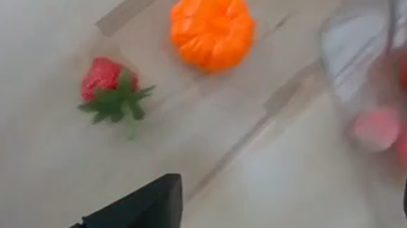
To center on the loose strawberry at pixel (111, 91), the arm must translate left.
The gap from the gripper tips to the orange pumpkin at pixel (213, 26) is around 14.4 centimetres.
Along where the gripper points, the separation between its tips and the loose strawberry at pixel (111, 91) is 11.3 centimetres.
